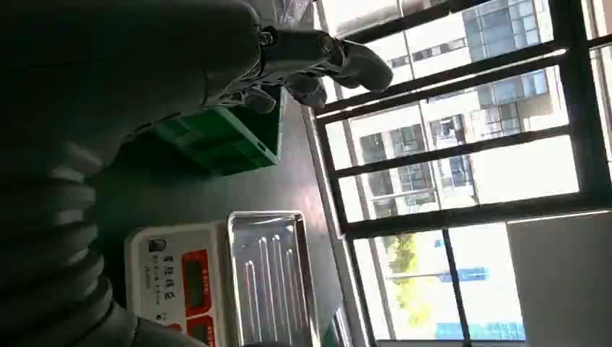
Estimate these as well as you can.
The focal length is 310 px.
> Depth of the green crate located at (232, 138) from the viewer?
about 1.4 feet
> Now find how far the green crate located at (232, 138) is from the point at (188, 327).
about 0.7 feet
> Work out whether the point at (188, 327) or the point at (553, 108) is the more distant one.
the point at (553, 108)
